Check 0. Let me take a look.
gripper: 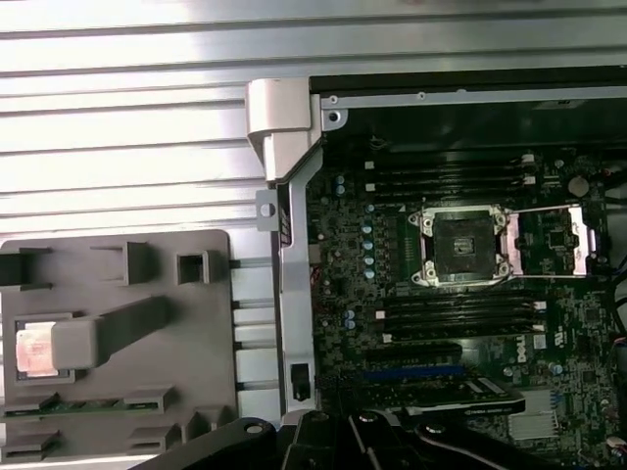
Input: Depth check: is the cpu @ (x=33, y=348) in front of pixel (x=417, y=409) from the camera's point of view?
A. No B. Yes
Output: A
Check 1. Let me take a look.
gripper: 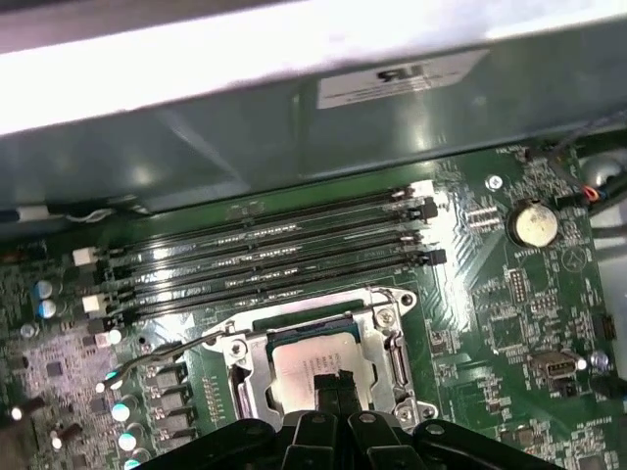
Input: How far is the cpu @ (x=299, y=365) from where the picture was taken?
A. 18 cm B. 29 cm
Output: A
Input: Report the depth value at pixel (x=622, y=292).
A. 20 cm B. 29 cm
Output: A
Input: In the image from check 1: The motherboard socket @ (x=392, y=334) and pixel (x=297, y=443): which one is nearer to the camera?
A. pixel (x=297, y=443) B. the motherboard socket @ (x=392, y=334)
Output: A
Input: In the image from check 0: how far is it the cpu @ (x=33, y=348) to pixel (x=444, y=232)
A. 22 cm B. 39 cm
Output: B
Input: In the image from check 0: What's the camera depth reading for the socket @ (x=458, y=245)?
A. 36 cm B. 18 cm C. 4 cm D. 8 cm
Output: A
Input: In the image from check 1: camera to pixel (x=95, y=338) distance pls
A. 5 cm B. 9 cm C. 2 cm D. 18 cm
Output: D
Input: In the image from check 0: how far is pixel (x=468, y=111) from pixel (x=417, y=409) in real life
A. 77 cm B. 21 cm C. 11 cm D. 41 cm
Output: B
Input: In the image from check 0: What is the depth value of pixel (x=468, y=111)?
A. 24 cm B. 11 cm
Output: A
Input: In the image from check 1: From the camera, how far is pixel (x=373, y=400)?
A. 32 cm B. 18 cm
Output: B
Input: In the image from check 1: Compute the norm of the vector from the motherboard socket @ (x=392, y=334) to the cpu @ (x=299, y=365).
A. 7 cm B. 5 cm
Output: B
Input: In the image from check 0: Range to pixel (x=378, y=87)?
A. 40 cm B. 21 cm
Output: B
